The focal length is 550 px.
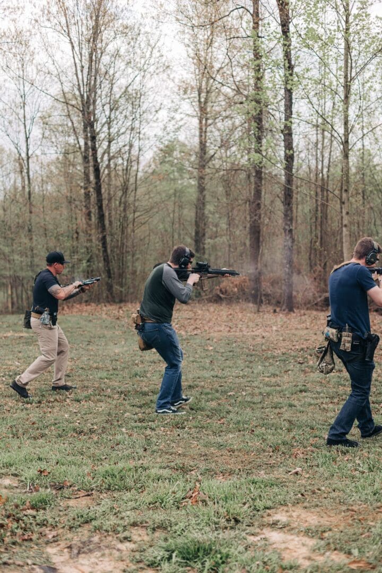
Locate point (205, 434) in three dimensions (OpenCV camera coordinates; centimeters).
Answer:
(18, 185, 688)

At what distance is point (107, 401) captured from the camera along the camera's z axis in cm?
873

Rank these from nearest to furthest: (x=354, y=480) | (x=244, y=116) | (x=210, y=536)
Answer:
(x=210, y=536) → (x=354, y=480) → (x=244, y=116)

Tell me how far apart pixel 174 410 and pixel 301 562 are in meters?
4.49

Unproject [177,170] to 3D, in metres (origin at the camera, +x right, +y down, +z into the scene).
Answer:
(-0.70, -6.01, 28.62)

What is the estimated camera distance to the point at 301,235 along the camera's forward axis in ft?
94.3

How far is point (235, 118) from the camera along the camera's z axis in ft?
80.0

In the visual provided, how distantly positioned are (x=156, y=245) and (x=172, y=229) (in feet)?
4.99

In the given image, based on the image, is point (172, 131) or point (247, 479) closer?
point (247, 479)

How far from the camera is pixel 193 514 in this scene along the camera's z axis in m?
4.31

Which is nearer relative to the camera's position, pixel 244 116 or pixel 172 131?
pixel 244 116

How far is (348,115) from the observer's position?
43.2 ft

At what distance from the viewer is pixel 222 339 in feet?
51.2

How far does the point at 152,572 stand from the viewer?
356cm

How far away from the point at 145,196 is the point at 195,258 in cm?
433

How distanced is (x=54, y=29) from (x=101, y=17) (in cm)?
231

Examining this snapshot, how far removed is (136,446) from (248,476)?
157 centimetres

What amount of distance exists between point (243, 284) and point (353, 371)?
2243 centimetres

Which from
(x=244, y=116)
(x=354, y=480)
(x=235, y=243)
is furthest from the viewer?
(x=235, y=243)

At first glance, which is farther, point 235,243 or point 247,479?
point 235,243

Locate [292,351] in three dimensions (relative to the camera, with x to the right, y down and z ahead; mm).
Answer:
(2451, 1576, 13383)

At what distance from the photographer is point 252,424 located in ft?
24.1

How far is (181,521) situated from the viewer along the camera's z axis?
4.18 meters
